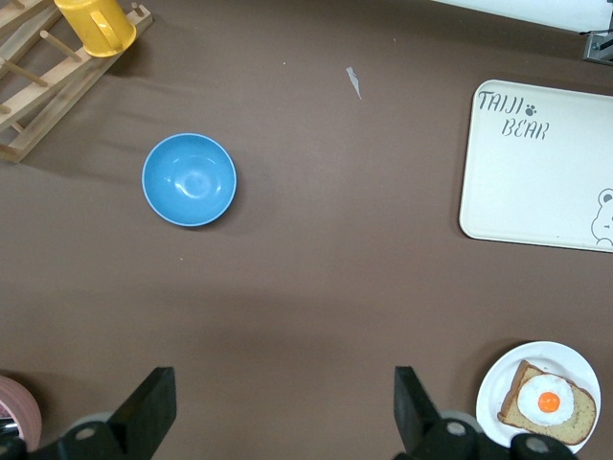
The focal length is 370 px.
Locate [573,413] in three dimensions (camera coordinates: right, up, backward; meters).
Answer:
(0.441, -0.300, -0.617)

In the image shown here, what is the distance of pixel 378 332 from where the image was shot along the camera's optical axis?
2.043 ft

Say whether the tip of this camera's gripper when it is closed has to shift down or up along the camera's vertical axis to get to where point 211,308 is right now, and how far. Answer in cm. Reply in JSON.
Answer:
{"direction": "down", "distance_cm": 5.7}

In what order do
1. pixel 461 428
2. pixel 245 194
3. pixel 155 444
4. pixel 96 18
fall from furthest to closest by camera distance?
pixel 245 194, pixel 96 18, pixel 155 444, pixel 461 428

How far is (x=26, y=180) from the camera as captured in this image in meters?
0.56

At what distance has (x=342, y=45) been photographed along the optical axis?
1.935ft

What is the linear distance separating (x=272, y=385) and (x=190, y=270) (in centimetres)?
23.3

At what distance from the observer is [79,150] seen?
568 mm

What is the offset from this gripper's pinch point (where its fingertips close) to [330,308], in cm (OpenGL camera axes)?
(4.5, -6.0, -45.0)

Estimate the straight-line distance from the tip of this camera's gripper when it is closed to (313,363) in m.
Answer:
0.48

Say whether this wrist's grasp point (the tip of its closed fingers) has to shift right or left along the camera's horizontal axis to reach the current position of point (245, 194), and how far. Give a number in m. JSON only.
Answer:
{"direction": "left", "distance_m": 0.092}

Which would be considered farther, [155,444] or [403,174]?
[403,174]

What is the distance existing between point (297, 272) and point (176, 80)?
355 mm

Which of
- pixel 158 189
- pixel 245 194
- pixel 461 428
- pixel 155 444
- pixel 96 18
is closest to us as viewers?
pixel 461 428

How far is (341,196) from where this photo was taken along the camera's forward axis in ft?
1.98

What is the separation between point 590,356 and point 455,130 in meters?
0.47

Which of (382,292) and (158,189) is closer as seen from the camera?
(158,189)

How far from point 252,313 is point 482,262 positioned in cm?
39.7

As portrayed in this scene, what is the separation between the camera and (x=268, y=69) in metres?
0.58

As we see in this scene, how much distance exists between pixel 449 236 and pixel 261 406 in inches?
16.68

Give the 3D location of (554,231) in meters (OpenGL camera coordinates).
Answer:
(0.421, 0.005, -0.634)

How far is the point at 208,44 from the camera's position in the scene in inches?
22.58

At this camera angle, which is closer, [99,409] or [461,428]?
[461,428]

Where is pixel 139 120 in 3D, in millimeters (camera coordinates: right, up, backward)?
(-264, 177, -573)

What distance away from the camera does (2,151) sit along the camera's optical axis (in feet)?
1.72

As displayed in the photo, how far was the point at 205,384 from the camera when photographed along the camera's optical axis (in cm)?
60.5

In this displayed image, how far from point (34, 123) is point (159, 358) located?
1.331ft
